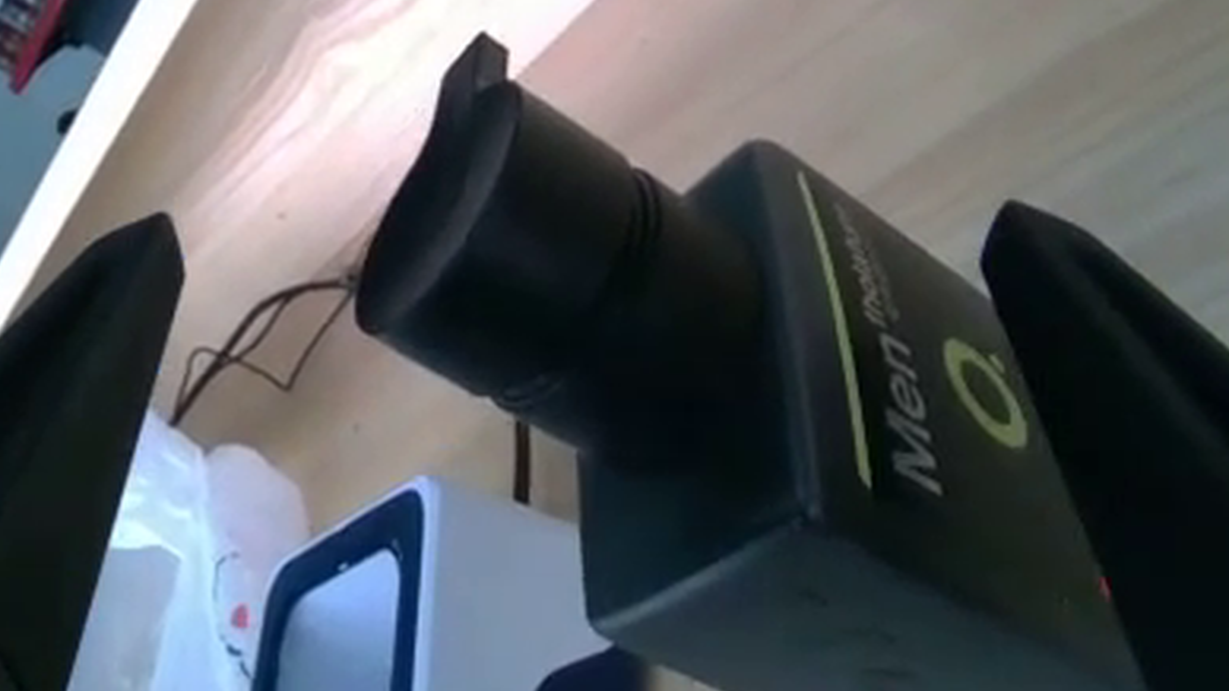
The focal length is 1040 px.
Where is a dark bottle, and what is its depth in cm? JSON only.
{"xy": [837, 556], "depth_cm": 9.7}
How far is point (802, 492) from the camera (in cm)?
9.6
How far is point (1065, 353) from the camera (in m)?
0.101
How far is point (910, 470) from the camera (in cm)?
10.6
